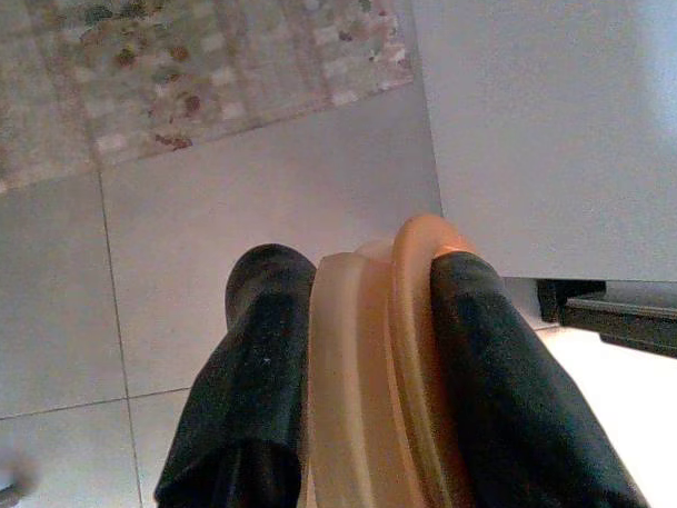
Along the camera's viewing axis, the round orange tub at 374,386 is 67 mm out.
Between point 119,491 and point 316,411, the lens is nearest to point 316,411.
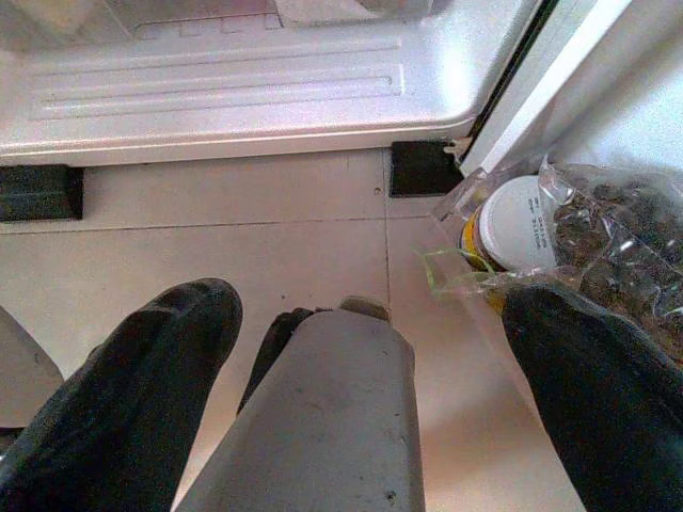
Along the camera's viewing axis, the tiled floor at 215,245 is 569 mm out.
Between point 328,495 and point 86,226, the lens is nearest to point 328,495.
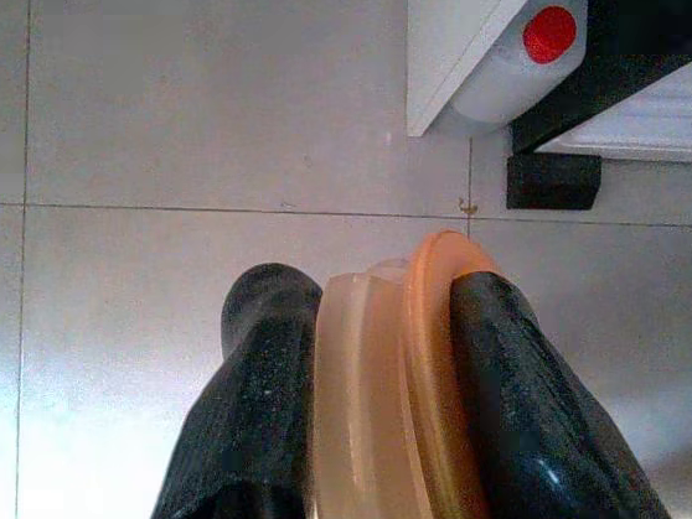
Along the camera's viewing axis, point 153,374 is 634 mm out.
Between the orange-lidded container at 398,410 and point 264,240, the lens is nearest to the orange-lidded container at 398,410.
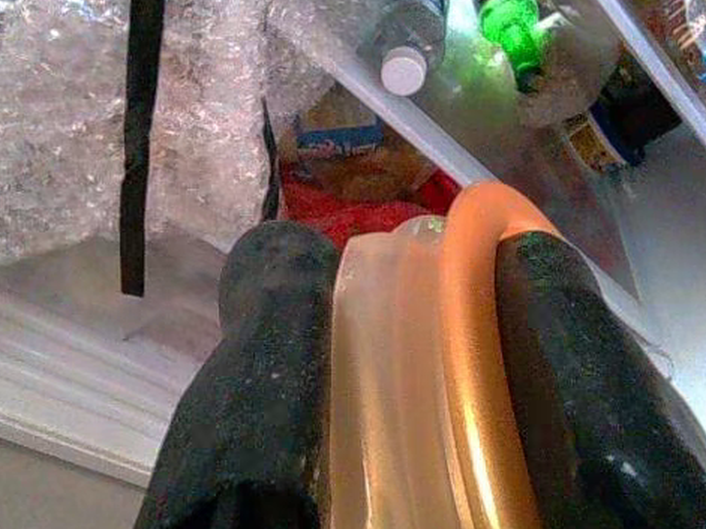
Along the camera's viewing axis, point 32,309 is 678 mm out.
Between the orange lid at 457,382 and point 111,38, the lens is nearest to the orange lid at 457,382.
